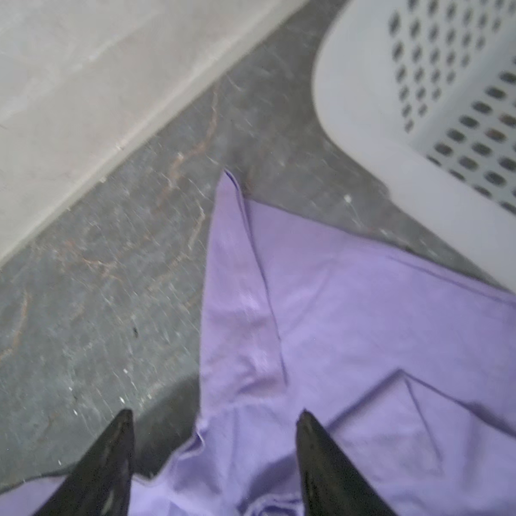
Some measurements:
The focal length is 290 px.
Aligning the claw with the white perforated plastic basket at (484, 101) in the gripper frame takes 6.7 in to the right and 3.5 in up.
Relative to my fingers, the lavender cloth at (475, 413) is on my right.
The approach-axis offset between the TCP and the lavender cloth is 1.9 in.
